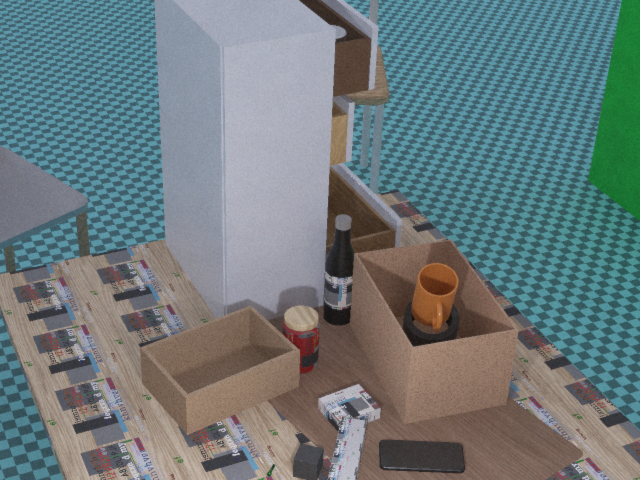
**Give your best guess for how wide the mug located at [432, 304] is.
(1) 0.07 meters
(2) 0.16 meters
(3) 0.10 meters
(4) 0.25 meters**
1

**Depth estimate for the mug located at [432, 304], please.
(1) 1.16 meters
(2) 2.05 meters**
2

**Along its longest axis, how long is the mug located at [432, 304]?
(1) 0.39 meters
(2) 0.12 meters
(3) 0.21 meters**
2

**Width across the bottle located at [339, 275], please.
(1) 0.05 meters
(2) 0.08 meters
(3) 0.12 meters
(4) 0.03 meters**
1

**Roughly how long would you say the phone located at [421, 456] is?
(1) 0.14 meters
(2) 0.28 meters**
1

